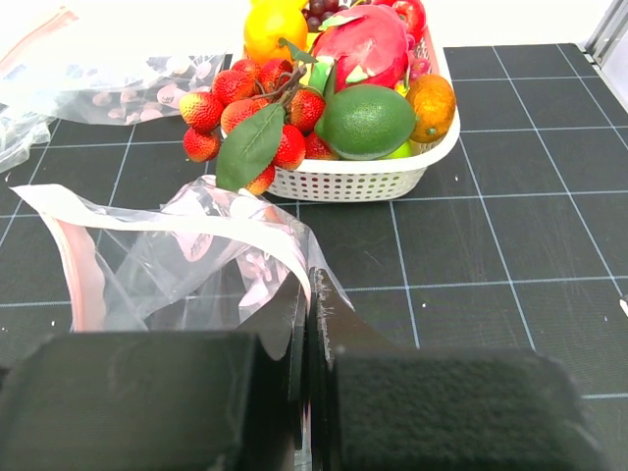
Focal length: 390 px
Question: Spin the picture a full turn in its own plane. Which side of the smooth green leaf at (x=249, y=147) is the pink dragon fruit at (x=369, y=44) on then, left or right?
Answer: right

Question: If I put my fingers on the right side of the smooth green leaf, from the camera's view, are they between the smooth green leaf and the pink dragon fruit at (x=369, y=44)?
Answer: yes

Question: Turn the image a quarter turn counterclockwise. Which of the pink dragon fruit at (x=369, y=44) or the smooth green leaf would then be further right?
Answer: the smooth green leaf

